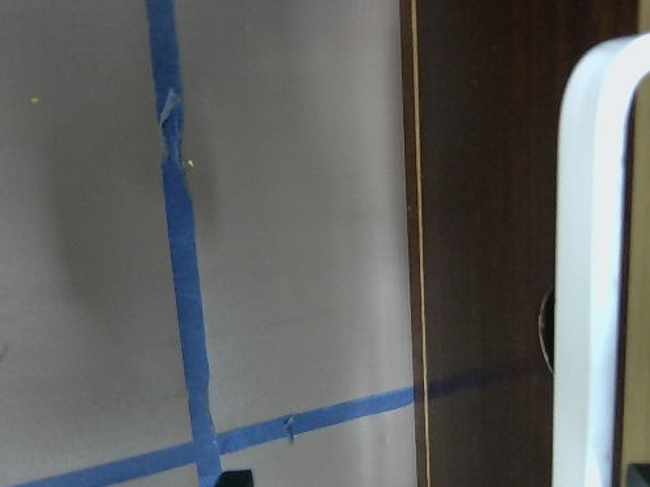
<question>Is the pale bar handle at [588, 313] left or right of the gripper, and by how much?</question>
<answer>right by 32 millimeters</answer>
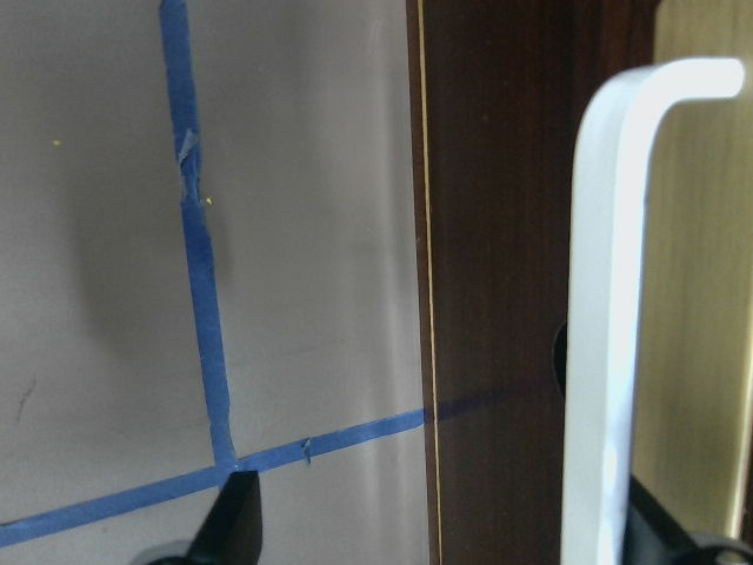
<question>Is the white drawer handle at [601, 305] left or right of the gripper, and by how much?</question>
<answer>right by 35 millimeters</answer>
